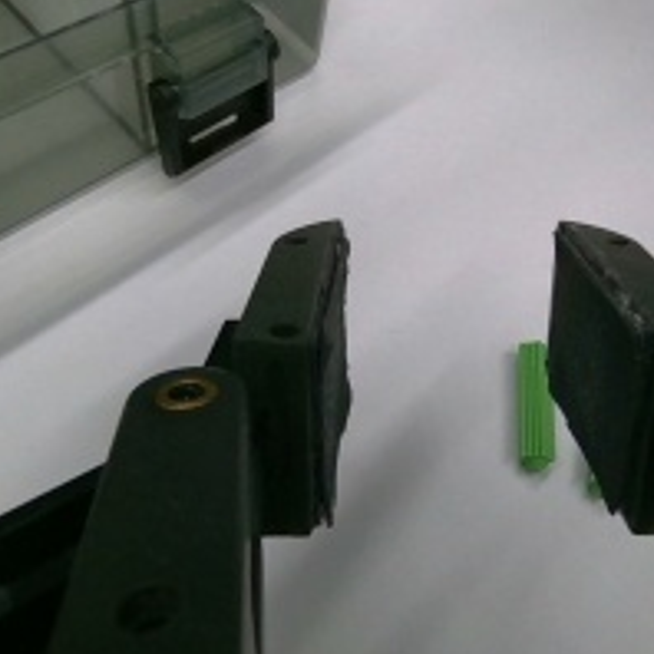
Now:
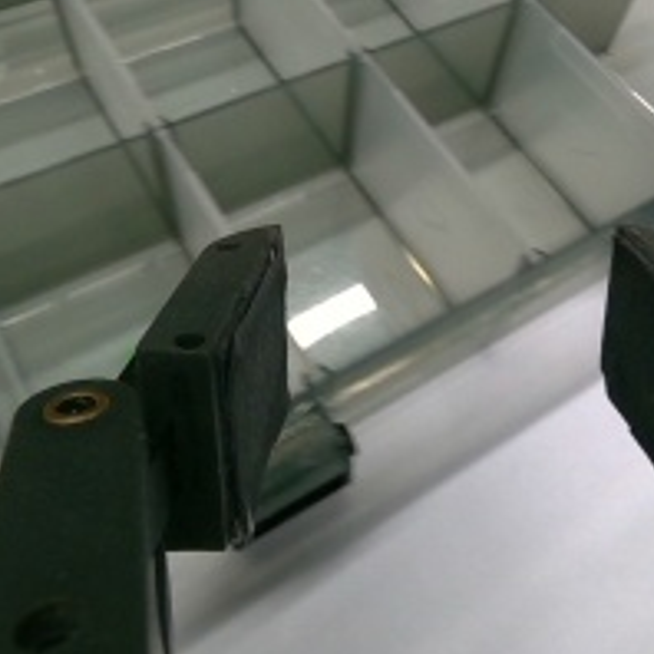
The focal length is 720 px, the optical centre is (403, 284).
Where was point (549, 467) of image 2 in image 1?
[6, 408]
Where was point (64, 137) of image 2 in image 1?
out of view
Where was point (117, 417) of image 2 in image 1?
on the gripper
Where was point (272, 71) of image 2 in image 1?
out of view
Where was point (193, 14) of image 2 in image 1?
out of view
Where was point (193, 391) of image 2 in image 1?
on the gripper
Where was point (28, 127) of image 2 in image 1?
out of view
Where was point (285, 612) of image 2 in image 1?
out of view
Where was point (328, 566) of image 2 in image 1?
out of view
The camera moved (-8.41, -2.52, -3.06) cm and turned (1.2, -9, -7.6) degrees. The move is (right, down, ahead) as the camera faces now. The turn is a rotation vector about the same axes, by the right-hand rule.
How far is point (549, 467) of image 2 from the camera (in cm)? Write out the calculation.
In image 1: (6, 408)
Lens distortion: small
With the camera's turn undone = (6, 408) rotated by (-1.2, 9, 7.6) degrees = (129, 371)
Disparity in x = 129 − 549 = -420 px
Pixels from centre = 129 − 403 = -274 px
Depth = (focal length × move right − pixels from centre × move ahead) ÷ disparity = (720 × (-8.41) − (-274) × (-3.06)) ÷ (-420) = (-6055.2 − 838.44) ÷ (-420) = -6893.64 ÷ (-420) = 16.4 cm
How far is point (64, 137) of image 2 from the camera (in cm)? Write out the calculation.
In image 1: out of view, so can't triangulate
Estimated depth ≈ 18.8 cm
